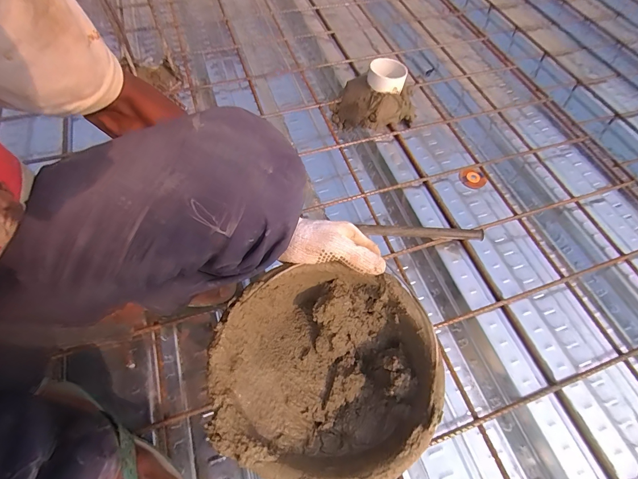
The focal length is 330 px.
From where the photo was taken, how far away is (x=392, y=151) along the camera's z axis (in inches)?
30.85

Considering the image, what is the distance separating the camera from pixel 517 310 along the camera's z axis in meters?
0.581

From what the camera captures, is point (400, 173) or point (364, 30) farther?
point (364, 30)

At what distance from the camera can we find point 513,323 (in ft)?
1.862

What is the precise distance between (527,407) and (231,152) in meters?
0.566

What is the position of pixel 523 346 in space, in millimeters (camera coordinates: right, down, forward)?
(347, 181, 550)

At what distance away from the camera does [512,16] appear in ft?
3.546

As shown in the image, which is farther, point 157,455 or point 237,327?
point 157,455

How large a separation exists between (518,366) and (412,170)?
438 mm

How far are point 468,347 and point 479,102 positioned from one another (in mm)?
652

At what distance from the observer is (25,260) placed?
31.1cm

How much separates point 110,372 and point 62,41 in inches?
18.20

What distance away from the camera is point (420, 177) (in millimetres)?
738

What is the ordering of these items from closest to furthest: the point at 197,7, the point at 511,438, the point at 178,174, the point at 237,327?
the point at 178,174, the point at 237,327, the point at 511,438, the point at 197,7

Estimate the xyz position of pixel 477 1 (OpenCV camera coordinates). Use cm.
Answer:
(54.7, -81.6, 115.0)

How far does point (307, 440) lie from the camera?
37.5 cm

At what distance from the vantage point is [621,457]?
0.468 metres

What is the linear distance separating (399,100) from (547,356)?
0.611 m

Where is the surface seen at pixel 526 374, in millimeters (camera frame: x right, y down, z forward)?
(339, 219, 526)

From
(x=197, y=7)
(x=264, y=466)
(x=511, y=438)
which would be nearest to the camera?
(x=264, y=466)

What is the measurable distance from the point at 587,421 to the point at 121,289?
668 mm

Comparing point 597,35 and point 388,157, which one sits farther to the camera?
point 597,35

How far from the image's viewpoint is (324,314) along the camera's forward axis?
0.416 meters
